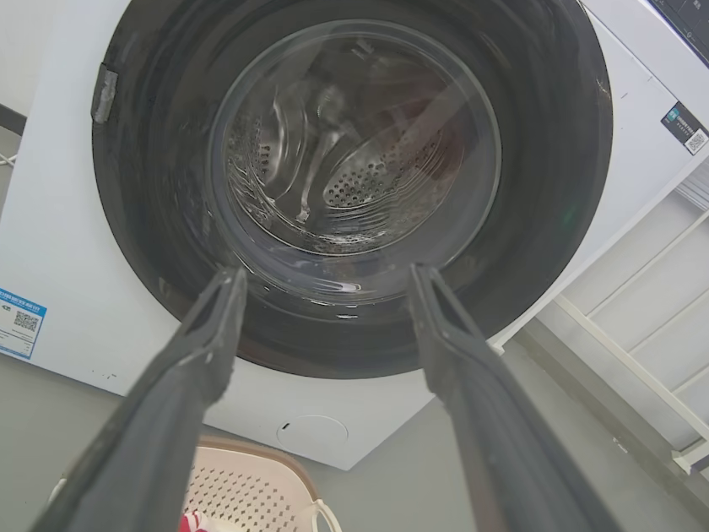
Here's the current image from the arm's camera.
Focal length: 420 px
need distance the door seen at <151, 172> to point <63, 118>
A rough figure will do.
about 10 cm

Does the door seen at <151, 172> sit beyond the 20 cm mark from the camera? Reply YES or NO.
YES

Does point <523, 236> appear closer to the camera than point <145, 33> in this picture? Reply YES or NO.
NO

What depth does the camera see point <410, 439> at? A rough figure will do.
about 95 cm

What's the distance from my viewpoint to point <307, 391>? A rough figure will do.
about 62 cm

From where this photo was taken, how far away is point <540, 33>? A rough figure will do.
about 34 cm

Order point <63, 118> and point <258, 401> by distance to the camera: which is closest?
point <63, 118>

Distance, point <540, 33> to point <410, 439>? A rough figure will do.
about 84 cm

